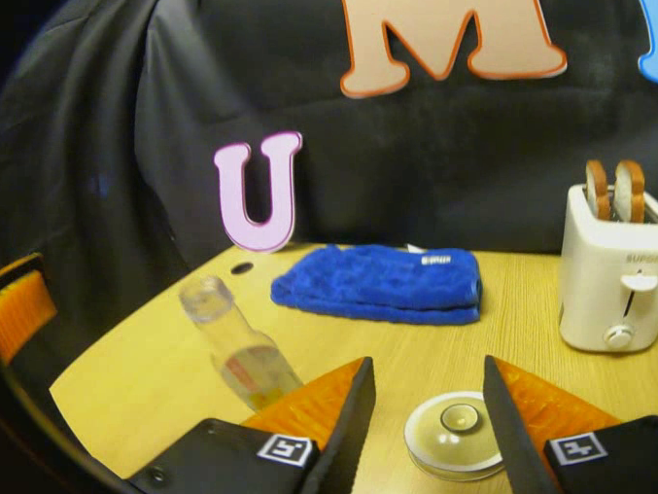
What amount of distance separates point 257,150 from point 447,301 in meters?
0.59

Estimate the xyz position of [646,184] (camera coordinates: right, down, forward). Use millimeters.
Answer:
(474, -111, 280)

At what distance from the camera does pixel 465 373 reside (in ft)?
0.97

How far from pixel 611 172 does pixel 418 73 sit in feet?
1.23

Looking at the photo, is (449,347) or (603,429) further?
(449,347)

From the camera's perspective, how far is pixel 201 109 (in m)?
0.74

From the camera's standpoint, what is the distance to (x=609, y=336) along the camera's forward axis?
0.21m

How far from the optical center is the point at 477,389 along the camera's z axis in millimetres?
269

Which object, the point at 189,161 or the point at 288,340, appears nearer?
the point at 288,340

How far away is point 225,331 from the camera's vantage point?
208 mm

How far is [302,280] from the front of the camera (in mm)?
513

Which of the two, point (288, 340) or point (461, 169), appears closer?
point (288, 340)

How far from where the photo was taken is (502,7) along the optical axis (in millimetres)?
283

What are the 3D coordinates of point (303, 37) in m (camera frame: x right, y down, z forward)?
(-0.094, -0.459, 0.492)

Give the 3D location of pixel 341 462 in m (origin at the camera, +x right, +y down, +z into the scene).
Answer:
(-0.004, 0.079, 0.080)

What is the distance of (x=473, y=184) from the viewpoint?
0.49 meters

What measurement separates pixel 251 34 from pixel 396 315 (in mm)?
721

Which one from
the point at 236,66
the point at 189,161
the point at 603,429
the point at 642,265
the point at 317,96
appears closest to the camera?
the point at 603,429

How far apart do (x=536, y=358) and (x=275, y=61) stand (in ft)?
2.47

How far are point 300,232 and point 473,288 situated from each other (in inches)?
20.32

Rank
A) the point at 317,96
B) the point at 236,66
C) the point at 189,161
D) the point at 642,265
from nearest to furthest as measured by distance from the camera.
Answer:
1. the point at 642,265
2. the point at 317,96
3. the point at 236,66
4. the point at 189,161

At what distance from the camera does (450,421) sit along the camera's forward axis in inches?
7.57

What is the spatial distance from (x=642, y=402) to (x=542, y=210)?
389 millimetres
